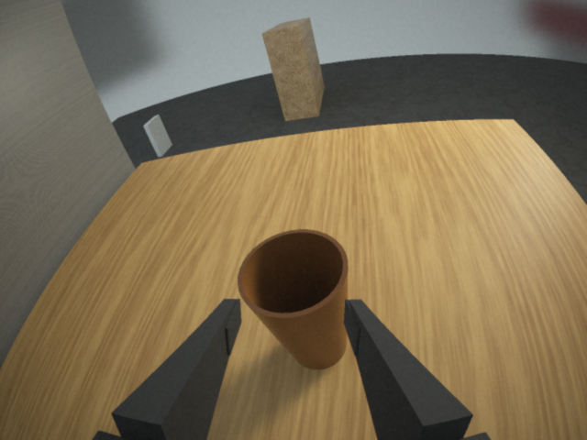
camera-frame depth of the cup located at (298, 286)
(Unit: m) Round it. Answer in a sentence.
The cup located at (298, 286) appears at a camera distance of 0.23 m.
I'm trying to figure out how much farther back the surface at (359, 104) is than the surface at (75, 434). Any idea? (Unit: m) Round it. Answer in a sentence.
The surface at (359, 104) is more remote from the camera than the surface at (75, 434) by 2.37 m.
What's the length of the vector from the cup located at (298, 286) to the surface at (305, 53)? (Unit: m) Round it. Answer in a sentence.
The actual distance between the cup located at (298, 286) and the surface at (305, 53) is close to 2.39 m.
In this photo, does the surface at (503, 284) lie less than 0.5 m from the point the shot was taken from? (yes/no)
Yes.
